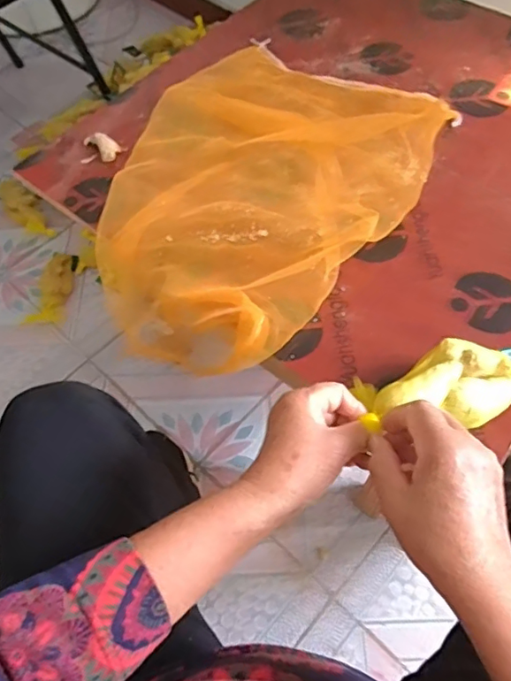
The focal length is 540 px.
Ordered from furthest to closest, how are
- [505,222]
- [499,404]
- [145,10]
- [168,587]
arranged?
1. [145,10]
2. [505,222]
3. [499,404]
4. [168,587]

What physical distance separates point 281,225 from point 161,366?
52.1cm

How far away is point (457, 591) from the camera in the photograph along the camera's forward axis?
0.997 feet

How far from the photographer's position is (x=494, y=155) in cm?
62.2

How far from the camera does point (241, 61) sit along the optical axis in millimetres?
701

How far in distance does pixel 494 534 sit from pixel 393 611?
0.589m

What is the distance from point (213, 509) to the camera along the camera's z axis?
35.2cm

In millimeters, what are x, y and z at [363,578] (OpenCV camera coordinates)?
(169, 371, 835)

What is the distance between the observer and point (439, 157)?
62.5cm

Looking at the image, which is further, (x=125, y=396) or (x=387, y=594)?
(x=125, y=396)

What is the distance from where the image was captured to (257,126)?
0.642 metres

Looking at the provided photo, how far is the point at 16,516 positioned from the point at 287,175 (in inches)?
17.37

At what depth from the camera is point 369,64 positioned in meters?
0.715

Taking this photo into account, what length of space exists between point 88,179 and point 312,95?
0.290m

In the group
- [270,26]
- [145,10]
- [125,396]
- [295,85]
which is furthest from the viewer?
[145,10]

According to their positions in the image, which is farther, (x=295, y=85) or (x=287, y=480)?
(x=295, y=85)

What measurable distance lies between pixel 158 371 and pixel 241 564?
383mm

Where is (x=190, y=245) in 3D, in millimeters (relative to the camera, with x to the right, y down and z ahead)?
(-68, -99, 561)

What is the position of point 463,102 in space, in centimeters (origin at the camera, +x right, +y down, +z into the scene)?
(26.0, -29.7, 67.0)

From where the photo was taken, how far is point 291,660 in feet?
1.288

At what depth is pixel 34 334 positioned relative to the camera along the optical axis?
1.068 meters

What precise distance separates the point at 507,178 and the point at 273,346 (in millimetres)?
342

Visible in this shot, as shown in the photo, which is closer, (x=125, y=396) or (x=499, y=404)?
(x=499, y=404)
